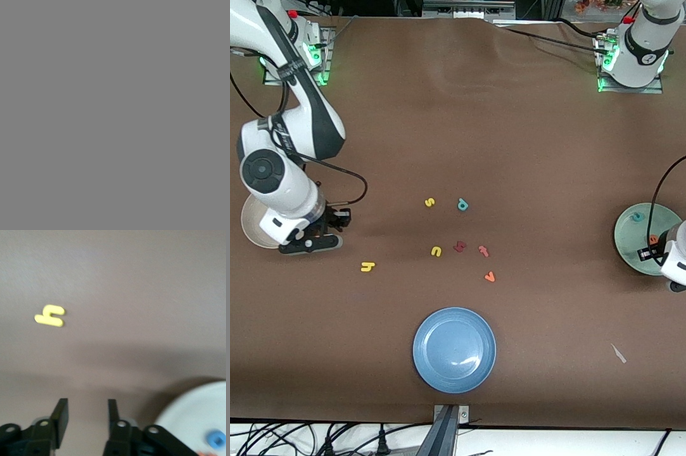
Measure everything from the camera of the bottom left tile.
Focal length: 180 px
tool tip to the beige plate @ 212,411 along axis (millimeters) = 72
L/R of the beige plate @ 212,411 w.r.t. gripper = right
